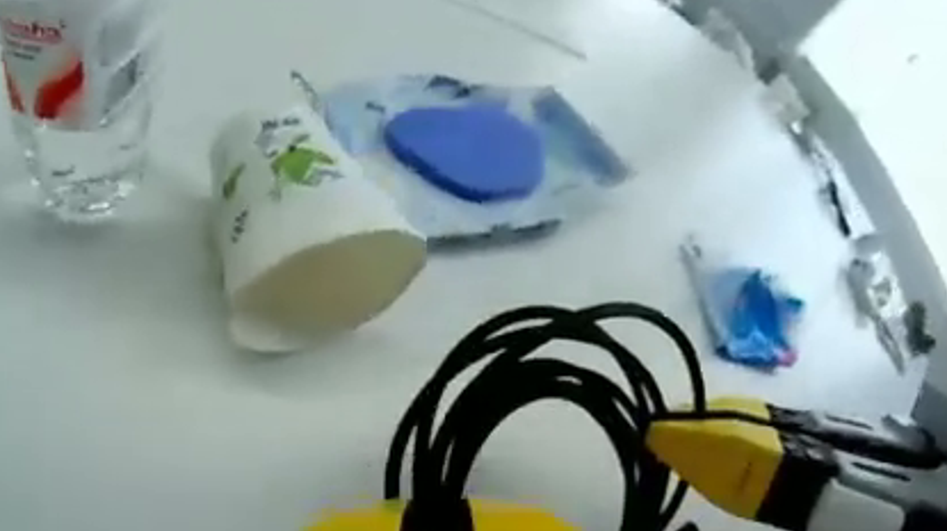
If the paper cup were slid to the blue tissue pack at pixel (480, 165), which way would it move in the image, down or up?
Up.
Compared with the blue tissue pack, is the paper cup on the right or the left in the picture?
Left.
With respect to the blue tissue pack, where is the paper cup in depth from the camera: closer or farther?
Closer.
